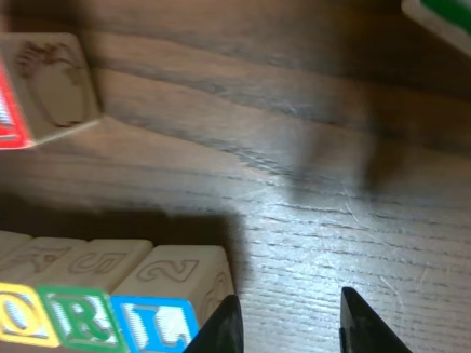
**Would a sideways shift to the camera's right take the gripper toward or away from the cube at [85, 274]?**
away from

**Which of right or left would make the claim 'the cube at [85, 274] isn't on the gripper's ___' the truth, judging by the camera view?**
right

